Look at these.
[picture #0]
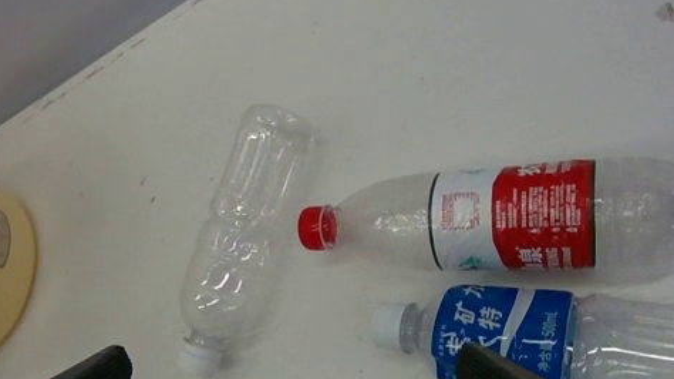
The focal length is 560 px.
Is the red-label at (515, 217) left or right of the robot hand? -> right
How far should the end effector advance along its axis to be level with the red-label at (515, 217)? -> about 0.140 m
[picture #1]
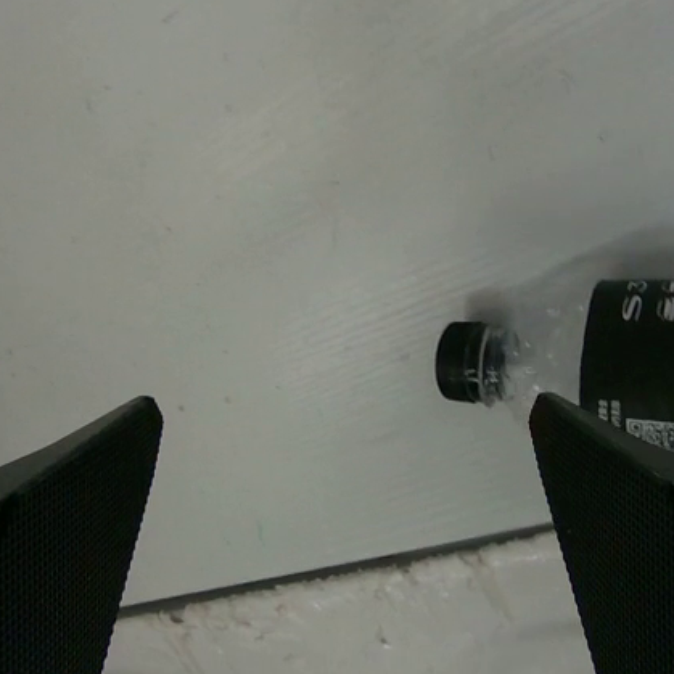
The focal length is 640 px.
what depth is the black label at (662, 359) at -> about 0.186 m
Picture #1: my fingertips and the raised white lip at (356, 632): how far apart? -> about 0.254 m
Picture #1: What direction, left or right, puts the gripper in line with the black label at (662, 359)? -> right
